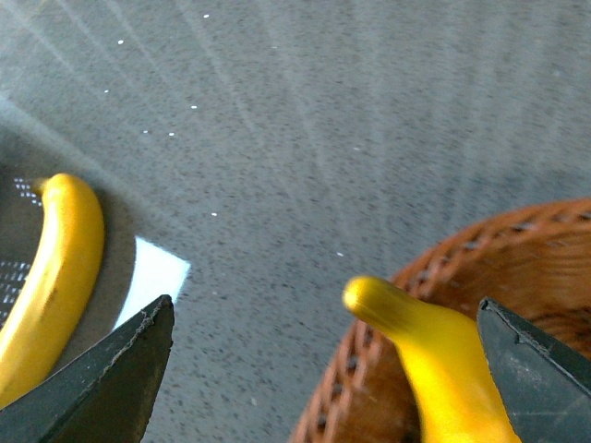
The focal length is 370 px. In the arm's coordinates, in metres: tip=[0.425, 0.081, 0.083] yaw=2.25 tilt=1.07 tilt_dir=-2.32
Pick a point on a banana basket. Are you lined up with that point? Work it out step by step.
Banana basket: at (524, 257)
Where the gripper would land if lowered vertically: (351, 353)
Gap right in the image: about 0.076 m
Gap up in the image: about 0.037 m
Image right, in the arm's axes = (cos(yaw), sin(yaw)) = (cos(2.25), sin(2.25)) = (-0.628, 0.778)
Image up, in the arm's axes = (-sin(yaw), cos(yaw)) = (-0.778, -0.628)
Move = gap right * image right + gap up * image up = 0.076 * (-0.628, 0.778) + 0.037 * (-0.778, -0.628) = (-0.077, 0.036) m
Goal = tip + move = (0.425, 0.081) + (-0.077, 0.036) = (0.348, 0.117) m
Distance to move = sqrt((-0.077)^2 + 0.036^2) = 0.085 m
Lined up (within 0.02 m)? 0.085 >= 0.02, so no
